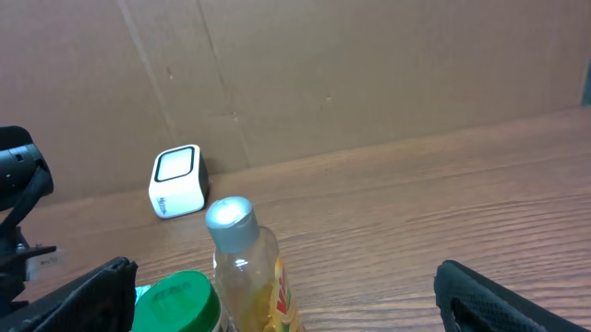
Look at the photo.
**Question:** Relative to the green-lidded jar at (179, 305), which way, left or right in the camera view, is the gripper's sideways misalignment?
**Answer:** right

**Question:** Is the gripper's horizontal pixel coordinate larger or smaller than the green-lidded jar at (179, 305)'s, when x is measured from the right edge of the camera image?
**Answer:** smaller

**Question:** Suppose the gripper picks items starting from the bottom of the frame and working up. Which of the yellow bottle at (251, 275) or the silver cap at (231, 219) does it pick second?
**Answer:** the silver cap

